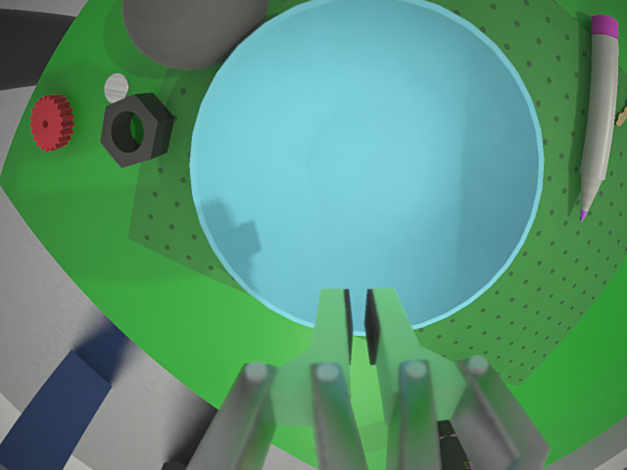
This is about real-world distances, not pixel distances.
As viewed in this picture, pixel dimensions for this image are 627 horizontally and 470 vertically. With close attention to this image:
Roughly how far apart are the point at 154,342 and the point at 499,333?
0.954 ft

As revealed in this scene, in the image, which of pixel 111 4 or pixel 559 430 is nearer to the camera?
pixel 111 4

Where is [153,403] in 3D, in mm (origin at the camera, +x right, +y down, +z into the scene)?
(-910, 961, 1502)

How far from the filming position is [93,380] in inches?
55.33

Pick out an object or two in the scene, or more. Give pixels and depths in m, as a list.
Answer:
- coin (117,87): 0.161 m
- marker (600,108): 0.128 m
- nut (121,131): 0.164 m
- ball (191,29): 0.097 m
- gear (52,122): 0.161 m
- bowl (366,159): 0.168 m

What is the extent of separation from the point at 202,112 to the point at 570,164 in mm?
216

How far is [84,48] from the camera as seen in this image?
5.93 inches

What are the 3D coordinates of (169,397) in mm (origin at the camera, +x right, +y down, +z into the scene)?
(-760, 858, 1441)

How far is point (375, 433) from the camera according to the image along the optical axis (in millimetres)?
285

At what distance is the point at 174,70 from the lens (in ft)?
0.51

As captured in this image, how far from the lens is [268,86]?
138 millimetres

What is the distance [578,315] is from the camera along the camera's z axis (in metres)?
0.21

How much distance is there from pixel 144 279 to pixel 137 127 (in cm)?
11.4

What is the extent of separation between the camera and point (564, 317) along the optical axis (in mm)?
209

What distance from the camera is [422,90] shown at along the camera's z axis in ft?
0.47

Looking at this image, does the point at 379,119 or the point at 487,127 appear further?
the point at 379,119

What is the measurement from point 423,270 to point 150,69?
0.20 metres

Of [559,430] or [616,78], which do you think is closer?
[616,78]
